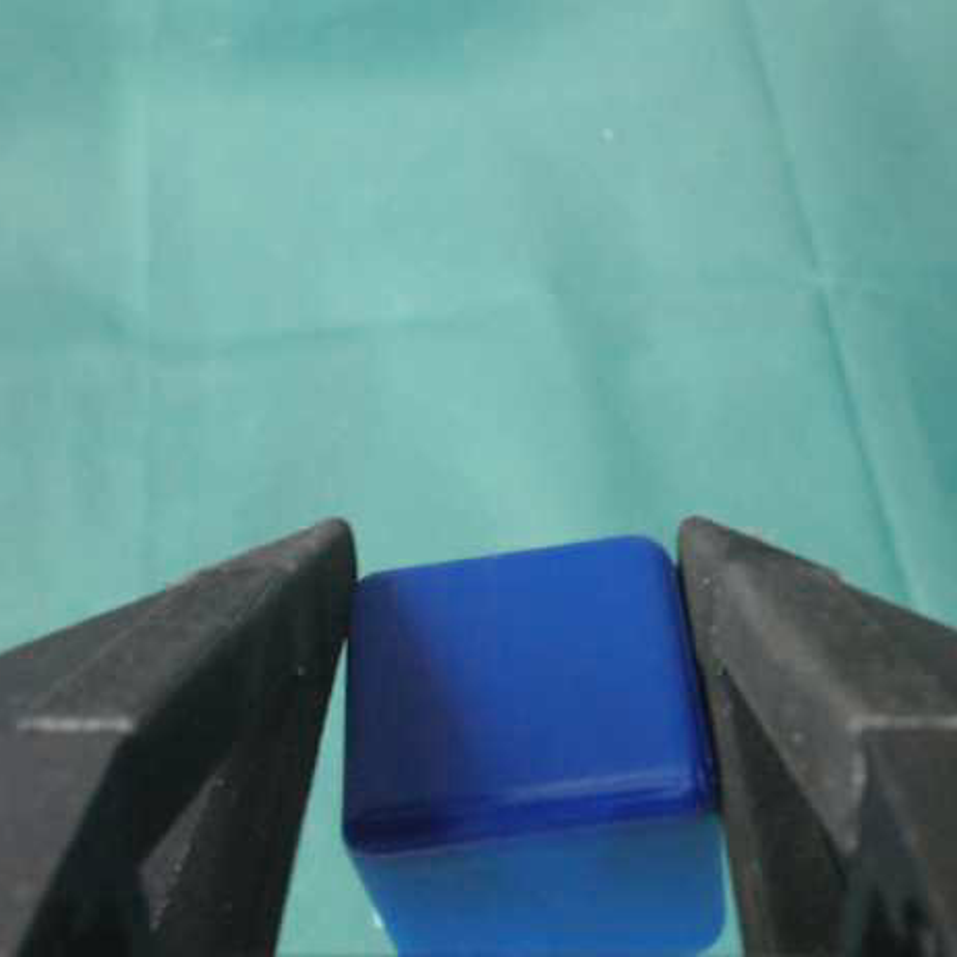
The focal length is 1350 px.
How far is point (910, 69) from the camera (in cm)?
49.1
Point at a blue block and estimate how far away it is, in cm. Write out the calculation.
Pixel: (533, 719)
Edge pixels: (344, 784), (706, 740)
Apparent size = √((706 - 344)² + (784 - 740)²) = 365 px
Physical size ≈ 3.4 cm
Distance from the camera = focal length · physical size / apparent size = 1350 · 3.4 / 365 = 12.6 cm
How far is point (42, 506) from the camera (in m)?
0.421
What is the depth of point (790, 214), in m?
0.468
